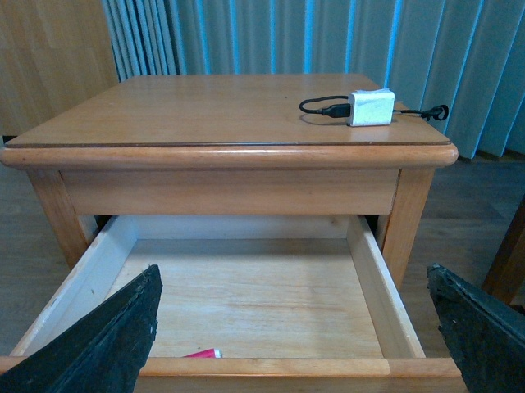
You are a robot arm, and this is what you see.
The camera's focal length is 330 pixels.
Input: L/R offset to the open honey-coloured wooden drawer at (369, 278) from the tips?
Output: 12.0 centimetres to the right.
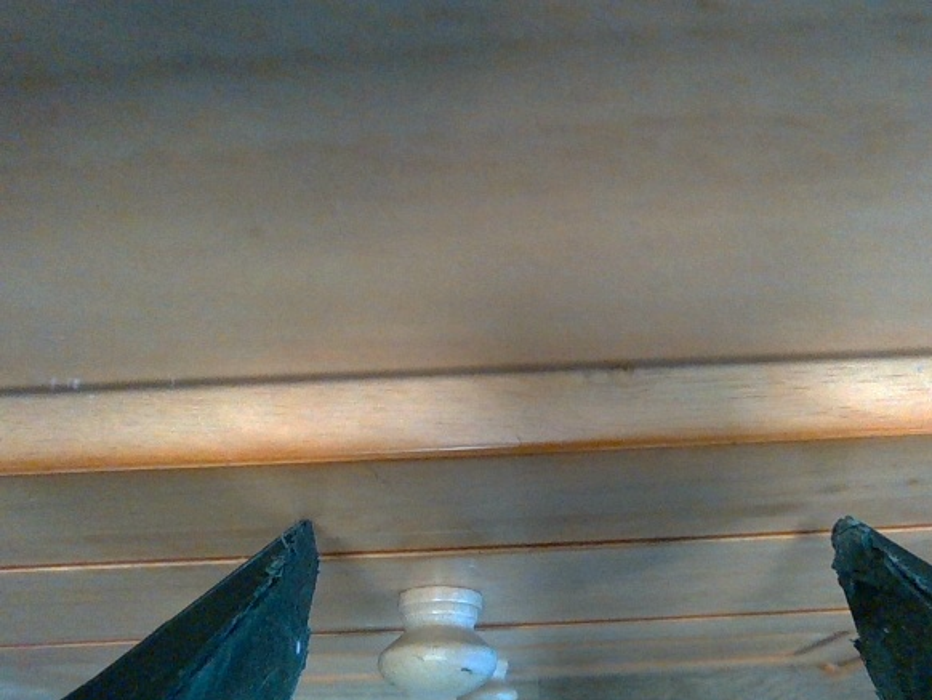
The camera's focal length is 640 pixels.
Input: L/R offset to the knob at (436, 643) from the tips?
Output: 2.2 centimetres to the left.
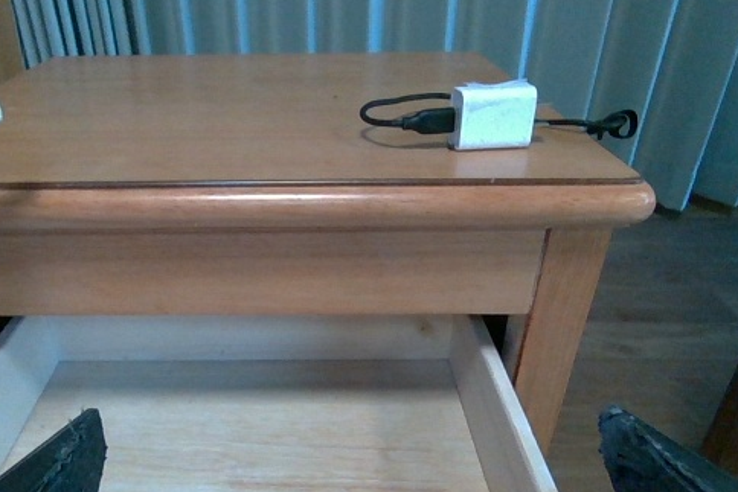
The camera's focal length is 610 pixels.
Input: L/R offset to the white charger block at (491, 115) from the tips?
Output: 10.8 centimetres to the right.
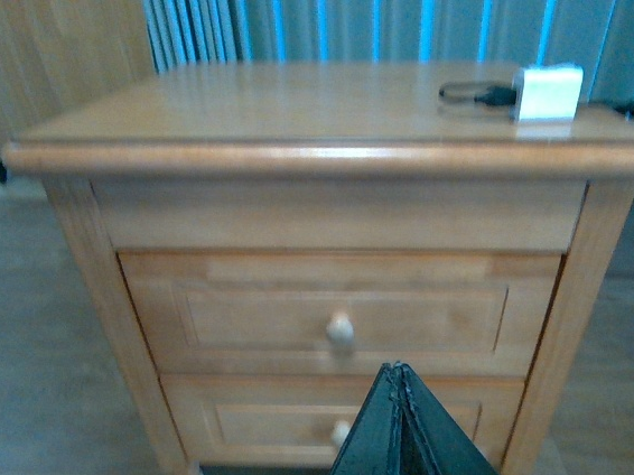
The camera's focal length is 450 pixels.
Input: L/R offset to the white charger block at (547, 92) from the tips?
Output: 14.2 centimetres to the right.
